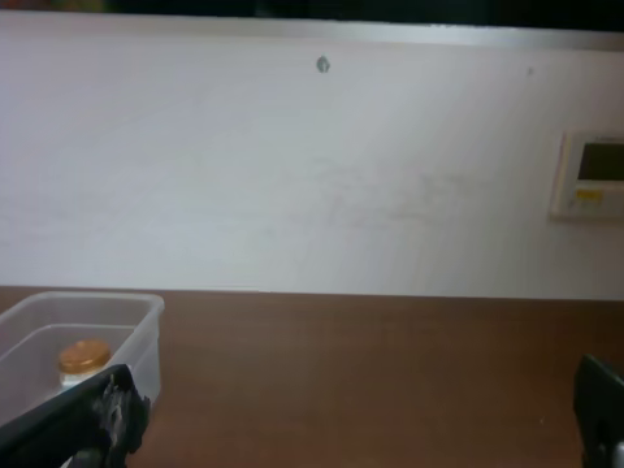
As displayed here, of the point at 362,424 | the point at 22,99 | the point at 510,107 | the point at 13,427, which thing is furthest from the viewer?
the point at 22,99

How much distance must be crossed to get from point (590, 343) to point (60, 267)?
0.772m

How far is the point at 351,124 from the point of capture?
22.74 inches

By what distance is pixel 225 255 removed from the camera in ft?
2.137

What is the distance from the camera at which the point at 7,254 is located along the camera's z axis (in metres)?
0.671

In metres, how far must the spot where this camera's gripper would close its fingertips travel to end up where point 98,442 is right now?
0.049

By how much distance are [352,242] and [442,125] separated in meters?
0.210

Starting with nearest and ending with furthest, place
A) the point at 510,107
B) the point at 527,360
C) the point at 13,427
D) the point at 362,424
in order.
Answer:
the point at 13,427
the point at 362,424
the point at 527,360
the point at 510,107

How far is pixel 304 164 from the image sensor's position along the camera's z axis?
59.9cm

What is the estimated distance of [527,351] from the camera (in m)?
0.509

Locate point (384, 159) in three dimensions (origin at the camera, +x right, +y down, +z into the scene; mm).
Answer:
(103, -105, 590)

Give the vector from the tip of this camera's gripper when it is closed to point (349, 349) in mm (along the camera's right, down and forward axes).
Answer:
(40, 106, 421)

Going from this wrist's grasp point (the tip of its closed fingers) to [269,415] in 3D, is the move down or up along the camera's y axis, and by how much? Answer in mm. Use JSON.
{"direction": "down", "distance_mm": 141}

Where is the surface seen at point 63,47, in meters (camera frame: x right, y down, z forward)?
(-0.326, -0.245, 0.569)

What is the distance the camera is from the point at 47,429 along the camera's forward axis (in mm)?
71

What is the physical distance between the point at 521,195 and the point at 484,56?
0.664ft

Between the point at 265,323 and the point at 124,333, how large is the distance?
7.53 inches

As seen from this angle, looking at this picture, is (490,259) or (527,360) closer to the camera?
(527,360)

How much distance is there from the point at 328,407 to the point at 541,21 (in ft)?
1.886

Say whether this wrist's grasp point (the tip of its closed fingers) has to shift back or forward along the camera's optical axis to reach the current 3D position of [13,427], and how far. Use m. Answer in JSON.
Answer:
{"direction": "back", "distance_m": 0.025}

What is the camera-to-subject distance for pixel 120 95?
0.584m

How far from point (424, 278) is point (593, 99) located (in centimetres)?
34.2

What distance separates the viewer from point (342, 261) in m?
0.643

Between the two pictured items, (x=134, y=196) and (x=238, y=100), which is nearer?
(x=238, y=100)

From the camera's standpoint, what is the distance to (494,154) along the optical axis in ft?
1.895

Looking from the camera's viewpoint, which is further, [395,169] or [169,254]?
[169,254]

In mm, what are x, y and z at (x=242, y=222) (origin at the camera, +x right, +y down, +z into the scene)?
(-101, -16, 632)
